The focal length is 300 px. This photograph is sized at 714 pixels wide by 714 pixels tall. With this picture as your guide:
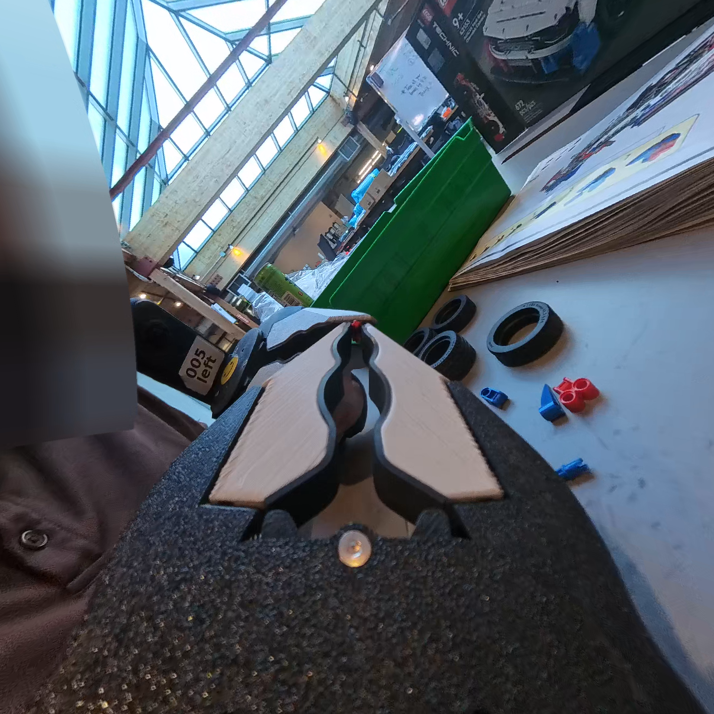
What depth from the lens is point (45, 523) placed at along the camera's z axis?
200mm

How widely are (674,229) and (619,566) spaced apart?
6.58 inches

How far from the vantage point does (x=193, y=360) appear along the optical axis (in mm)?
231

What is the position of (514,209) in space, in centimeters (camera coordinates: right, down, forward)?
(16.2, -15.1, 30.8)

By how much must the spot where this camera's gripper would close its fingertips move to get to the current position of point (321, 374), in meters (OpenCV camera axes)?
(-0.011, 0.020, -0.053)

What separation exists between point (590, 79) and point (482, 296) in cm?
40.8

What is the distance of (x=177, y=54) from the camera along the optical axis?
15.612ft

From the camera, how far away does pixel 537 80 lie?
17.91 inches

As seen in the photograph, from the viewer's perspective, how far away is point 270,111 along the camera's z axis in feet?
15.735

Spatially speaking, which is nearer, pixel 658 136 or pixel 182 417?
pixel 658 136

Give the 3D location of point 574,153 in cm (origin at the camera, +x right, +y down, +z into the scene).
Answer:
(20.3, -19.0, 28.0)

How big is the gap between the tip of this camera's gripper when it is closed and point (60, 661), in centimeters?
22.9

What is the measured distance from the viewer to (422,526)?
0.058 metres

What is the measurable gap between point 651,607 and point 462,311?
8.30 inches

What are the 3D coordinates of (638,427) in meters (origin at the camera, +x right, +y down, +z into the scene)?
(0.109, 0.027, 0.116)

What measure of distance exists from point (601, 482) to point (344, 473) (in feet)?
0.654

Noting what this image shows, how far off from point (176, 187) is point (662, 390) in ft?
19.360

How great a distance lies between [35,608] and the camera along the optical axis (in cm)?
17.1

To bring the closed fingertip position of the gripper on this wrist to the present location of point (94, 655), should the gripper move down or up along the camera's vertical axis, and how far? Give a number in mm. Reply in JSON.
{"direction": "down", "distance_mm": 57}

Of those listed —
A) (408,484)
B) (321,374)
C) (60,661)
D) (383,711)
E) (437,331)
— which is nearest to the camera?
(383,711)

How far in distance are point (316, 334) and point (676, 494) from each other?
0.527ft

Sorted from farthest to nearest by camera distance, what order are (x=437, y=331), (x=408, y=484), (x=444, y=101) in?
(x=444, y=101) > (x=437, y=331) > (x=408, y=484)

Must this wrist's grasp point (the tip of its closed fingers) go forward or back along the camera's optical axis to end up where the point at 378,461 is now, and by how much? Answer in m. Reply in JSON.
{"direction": "back", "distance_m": 0.080}

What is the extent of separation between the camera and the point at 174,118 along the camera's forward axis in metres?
4.216

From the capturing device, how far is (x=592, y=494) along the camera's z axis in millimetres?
113

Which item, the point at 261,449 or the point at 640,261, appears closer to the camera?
the point at 261,449
